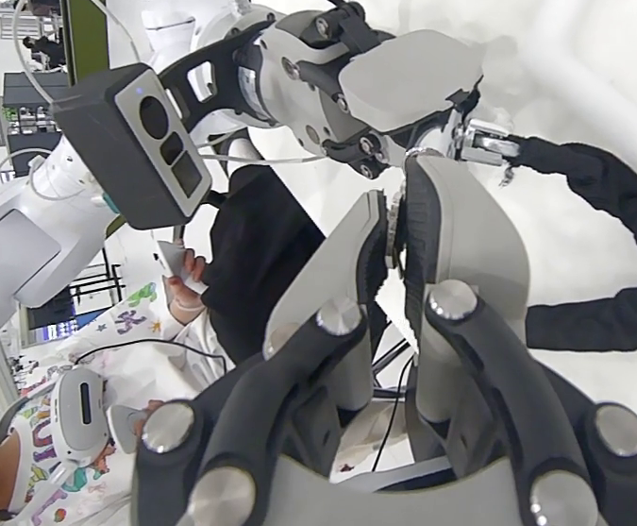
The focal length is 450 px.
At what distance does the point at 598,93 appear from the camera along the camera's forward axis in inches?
6.47

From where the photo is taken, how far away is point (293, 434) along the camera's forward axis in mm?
78

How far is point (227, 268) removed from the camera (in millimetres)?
617

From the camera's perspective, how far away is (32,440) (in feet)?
2.94

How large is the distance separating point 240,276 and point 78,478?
1.649 feet

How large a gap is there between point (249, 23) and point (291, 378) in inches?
9.82

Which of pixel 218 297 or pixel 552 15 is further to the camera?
pixel 218 297

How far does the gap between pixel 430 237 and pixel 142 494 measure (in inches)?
2.76

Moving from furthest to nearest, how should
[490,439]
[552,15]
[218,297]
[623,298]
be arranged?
1. [218,297]
2. [623,298]
3. [552,15]
4. [490,439]

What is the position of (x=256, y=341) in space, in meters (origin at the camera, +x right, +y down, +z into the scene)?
(-0.078, 0.096, 0.611)

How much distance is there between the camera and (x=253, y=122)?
0.983ft

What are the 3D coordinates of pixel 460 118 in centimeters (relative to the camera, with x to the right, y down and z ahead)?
(5.6, -5.8, 17.0)

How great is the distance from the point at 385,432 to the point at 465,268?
946 mm

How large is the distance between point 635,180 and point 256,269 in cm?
47.0

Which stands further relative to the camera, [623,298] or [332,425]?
[623,298]

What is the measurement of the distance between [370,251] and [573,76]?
0.14 metres

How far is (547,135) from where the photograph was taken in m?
0.23

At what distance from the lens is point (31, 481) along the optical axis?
85.4cm

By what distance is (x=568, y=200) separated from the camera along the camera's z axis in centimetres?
23.5

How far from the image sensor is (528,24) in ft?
0.71

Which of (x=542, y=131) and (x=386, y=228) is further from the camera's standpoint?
(x=542, y=131)

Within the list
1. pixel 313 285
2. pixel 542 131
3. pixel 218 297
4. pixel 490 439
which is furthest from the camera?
pixel 218 297

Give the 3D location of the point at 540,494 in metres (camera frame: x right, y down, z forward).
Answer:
(0.028, 0.030, 0.056)
